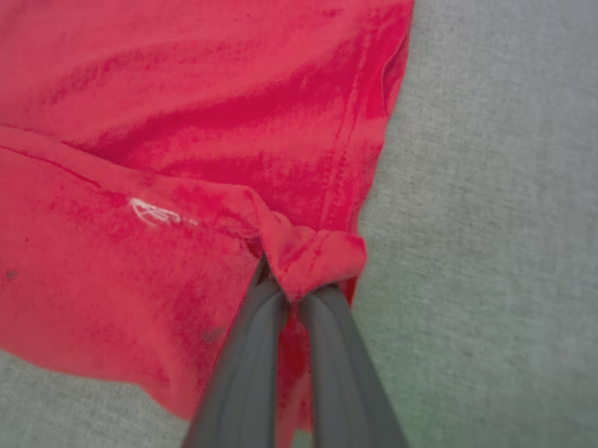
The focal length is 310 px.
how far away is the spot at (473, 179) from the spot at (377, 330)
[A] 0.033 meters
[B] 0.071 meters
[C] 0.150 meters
B
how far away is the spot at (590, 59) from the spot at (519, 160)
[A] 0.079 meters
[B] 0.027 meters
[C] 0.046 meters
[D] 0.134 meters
A
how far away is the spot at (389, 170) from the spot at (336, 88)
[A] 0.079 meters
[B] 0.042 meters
B
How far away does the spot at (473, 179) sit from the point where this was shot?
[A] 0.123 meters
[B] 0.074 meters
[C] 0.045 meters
A
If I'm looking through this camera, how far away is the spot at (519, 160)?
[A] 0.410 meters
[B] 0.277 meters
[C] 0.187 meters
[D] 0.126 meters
D
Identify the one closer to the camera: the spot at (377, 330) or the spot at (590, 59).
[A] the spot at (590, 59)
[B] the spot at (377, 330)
B
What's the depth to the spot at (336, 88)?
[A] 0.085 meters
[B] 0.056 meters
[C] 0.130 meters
C
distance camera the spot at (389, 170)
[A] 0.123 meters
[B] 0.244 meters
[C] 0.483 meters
A
